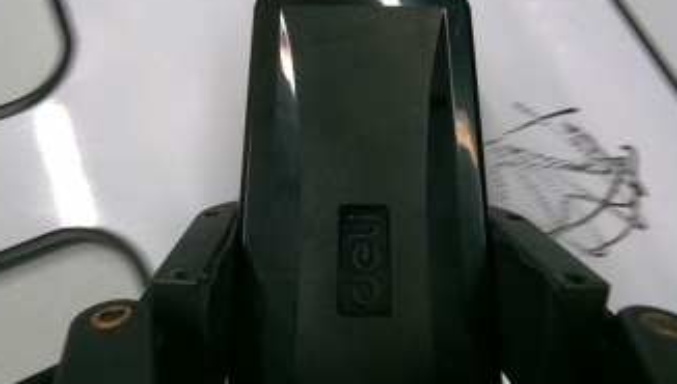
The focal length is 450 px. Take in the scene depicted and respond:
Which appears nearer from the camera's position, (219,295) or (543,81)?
(219,295)

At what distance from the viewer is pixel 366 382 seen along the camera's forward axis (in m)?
0.067

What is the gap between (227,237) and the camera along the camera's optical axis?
7.7 centimetres

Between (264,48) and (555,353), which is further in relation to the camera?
(264,48)

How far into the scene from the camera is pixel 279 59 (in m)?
0.086

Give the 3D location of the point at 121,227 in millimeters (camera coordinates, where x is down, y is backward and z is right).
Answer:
(9, -112, -56)

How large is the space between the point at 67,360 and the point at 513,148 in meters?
0.119

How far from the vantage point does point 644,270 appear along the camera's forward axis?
12.4 centimetres

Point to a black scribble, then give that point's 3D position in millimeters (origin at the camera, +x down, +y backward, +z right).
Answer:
(565,173), at (-5, -130, 63)

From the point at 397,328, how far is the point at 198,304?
3.0 cm

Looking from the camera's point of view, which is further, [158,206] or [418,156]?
[158,206]

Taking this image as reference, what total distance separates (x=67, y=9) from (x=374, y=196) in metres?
0.116

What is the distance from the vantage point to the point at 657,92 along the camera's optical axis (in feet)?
0.465

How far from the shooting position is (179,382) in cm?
6.3

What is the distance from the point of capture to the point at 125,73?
0.125m

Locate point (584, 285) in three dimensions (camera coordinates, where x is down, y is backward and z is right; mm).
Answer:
(13, -63, 34)

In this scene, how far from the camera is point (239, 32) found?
0.437ft

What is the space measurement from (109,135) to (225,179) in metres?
0.034
